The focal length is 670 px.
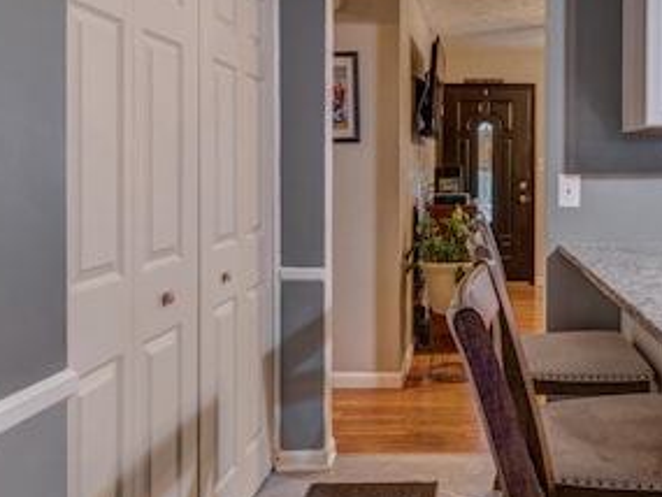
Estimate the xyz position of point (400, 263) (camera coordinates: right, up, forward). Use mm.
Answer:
(393, -76, 3705)

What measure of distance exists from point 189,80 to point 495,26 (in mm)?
3885

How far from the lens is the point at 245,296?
2461 mm

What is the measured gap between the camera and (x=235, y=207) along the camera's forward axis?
2353 mm

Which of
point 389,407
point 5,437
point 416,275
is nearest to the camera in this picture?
point 5,437

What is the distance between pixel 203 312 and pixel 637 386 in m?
1.26

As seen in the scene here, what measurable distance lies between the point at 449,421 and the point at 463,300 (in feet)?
8.47

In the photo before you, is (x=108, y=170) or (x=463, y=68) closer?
(x=108, y=170)

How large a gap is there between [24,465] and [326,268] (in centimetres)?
159

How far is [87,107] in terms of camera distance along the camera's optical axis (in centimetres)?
151

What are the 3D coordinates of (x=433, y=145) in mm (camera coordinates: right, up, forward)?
(936, 943, 6044)

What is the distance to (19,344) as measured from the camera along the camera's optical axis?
48.4 inches

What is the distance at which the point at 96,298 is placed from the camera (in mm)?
1570

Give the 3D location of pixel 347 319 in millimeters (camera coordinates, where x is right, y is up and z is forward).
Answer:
(114, -367, 3754)

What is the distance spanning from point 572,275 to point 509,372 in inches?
61.6

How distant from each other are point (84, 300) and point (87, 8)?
59 centimetres

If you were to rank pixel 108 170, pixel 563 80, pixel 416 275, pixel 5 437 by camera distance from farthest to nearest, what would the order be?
pixel 416 275 > pixel 563 80 > pixel 108 170 > pixel 5 437

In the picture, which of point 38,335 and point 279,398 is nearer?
point 38,335

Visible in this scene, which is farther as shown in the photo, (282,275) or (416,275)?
(416,275)

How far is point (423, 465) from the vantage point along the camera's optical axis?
2796 millimetres

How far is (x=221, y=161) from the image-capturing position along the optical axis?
2.21 m

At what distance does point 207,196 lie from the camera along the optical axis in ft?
6.96

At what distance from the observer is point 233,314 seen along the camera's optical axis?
237 cm
